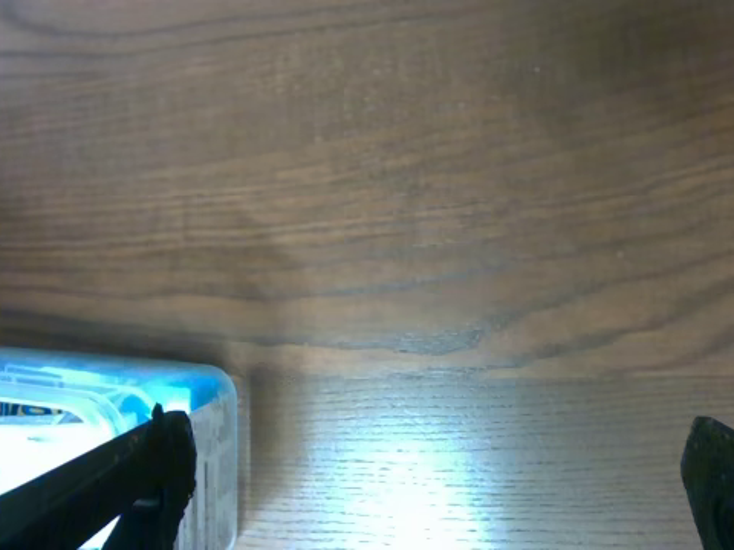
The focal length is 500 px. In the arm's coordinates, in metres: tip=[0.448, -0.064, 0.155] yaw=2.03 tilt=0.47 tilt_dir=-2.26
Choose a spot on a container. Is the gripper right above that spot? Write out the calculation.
Container: pixel (19, 434)
Where the gripper would land: (503, 340)
Error right in the picture: about -0.245 m
Error up in the picture: about -0.052 m
Picture right, in the arm's axes = (cos(yaw), sin(yaw)) = (cos(2.03), sin(2.03)) = (-0.443, 0.896)
Picture up, in the arm's axes = (-sin(yaw), cos(yaw)) = (-0.896, -0.443)
Move = error right * picture right + error up * picture up = -0.245 * (-0.443, 0.896) + (-0.052) * (-0.896, -0.443) = (0.155, -0.196) m
Target = tip + move = (0.448, -0.064) + (0.155, -0.196) = (0.603, -0.260) m
Length of the move = sqrt(0.155^2 + (-0.196)^2) = 0.250 m
Lined up (within 0.02 m)? 0.250 >= 0.02, so no
